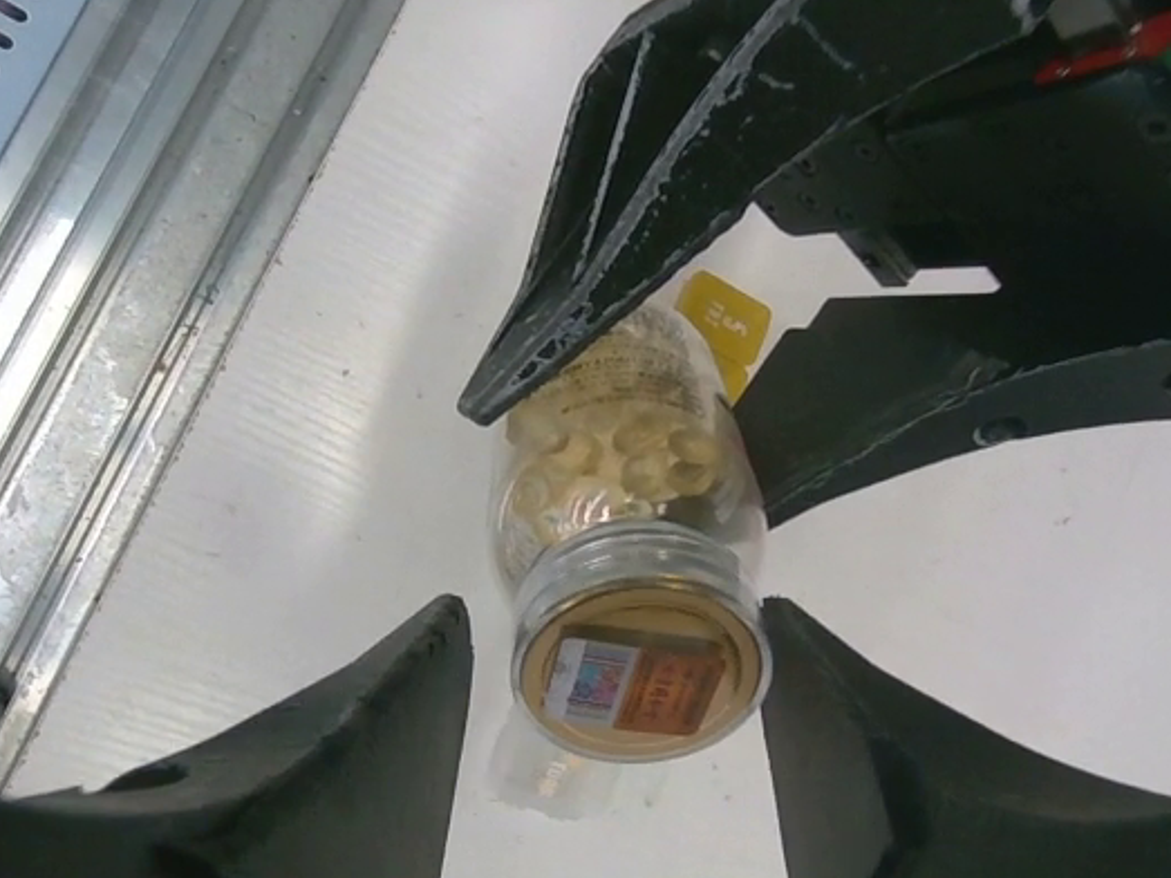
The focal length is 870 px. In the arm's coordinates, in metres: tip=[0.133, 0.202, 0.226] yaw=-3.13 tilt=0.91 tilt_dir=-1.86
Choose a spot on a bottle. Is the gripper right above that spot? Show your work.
Bottle: at (628, 514)
Where the gripper would land: (615, 617)
Offset right in the picture: about -0.002 m
Offset up in the picture: about 0.018 m
Picture right, in the arm's axes = (cos(yaw), sin(yaw)) = (cos(-3.13), sin(-3.13)) = (-1.000, -0.012)
Picture up, in the arm's axes = (-sin(yaw), cos(yaw)) = (0.012, -1.000)
Move = offset right * picture right + offset up * picture up = -0.002 * (-1.000, -0.012) + 0.018 * (0.012, -1.000) = (0.002, -0.018) m
Target = tip + move = (0.133, 0.202) + (0.002, -0.018) = (0.135, 0.184) m
Distance to move = sqrt(0.002^2 + (-0.018)^2) = 0.018 m
Lined up (within 0.02 m)? 0.018 < 0.02, so yes
